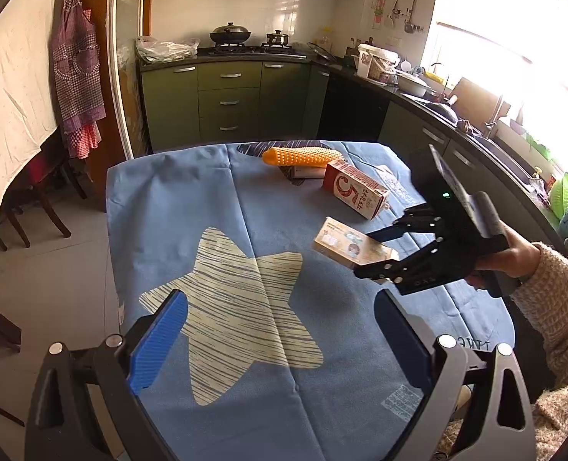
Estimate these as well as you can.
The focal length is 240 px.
How far into the scene is point (101, 295), counting from the camera? -> The depth of point (101, 295) is 88.2 centimeters.
Need depth of point (292, 170) from the camera. -> The depth at point (292, 170) is 42.5 centimeters.
If you measured straight from point (254, 187) to point (173, 300) with a ruler, what would you get? -> Going straight from point (254, 187) to point (173, 300) covers 31.7 centimeters.
How far is point (346, 46) away from point (171, 196)? -> The distance separating point (346, 46) and point (171, 196) is roughly 215.9 centimeters.
Give me the range from the camera to point (254, 187). -> Point (254, 187) appears at a camera distance of 39.8 centimeters.
Along the viewing direction, how far away is point (171, 196)? -> The distance from the camera to point (171, 196) is 36.0 centimeters.
how far away is point (346, 46) from the camera in this shot -> The z-distance from the camera to point (346, 46) is 159.9 centimeters.
